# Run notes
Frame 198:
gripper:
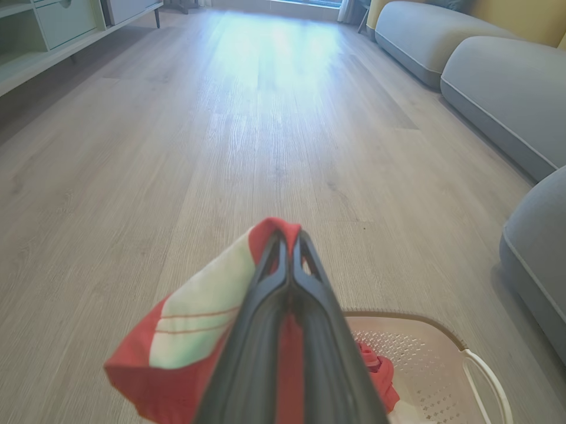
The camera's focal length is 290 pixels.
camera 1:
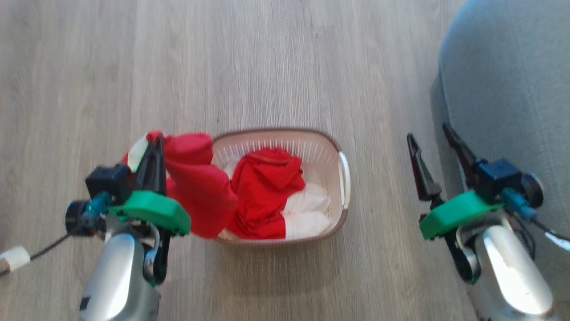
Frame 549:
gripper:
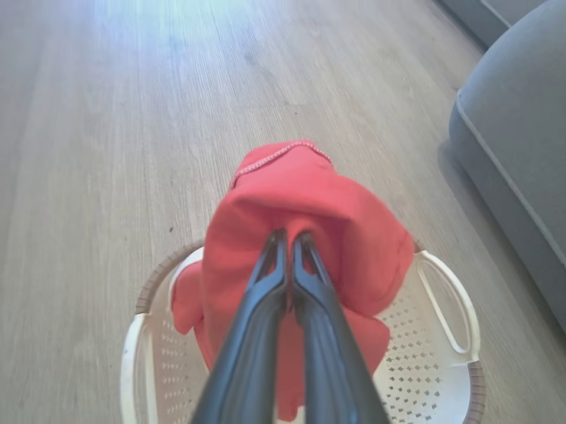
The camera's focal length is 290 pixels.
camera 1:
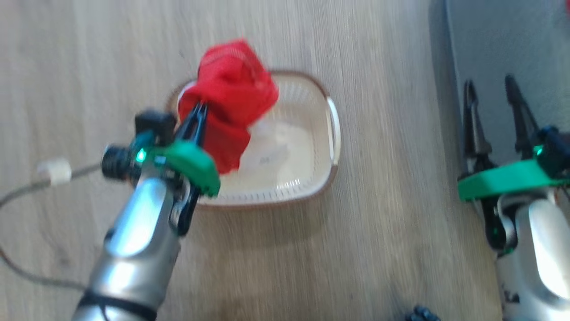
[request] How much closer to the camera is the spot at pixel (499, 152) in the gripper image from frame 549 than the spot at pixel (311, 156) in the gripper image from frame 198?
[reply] 0.57 m
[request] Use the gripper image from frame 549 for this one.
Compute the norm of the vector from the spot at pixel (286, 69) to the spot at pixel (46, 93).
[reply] about 0.49 m
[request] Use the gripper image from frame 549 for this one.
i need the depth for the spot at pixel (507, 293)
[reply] about 0.47 m
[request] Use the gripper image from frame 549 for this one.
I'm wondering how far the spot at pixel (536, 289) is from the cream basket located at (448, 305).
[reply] about 0.35 m
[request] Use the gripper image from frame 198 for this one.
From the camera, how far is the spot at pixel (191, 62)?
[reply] about 1.64 m
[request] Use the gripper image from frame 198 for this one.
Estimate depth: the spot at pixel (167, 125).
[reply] about 1.10 m
